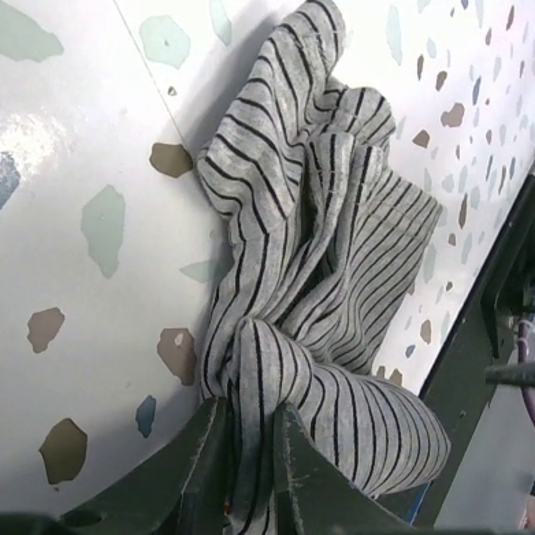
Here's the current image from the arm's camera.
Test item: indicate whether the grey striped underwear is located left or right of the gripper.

Right.

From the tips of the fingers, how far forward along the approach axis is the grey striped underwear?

About 1.6 inches along the axis.

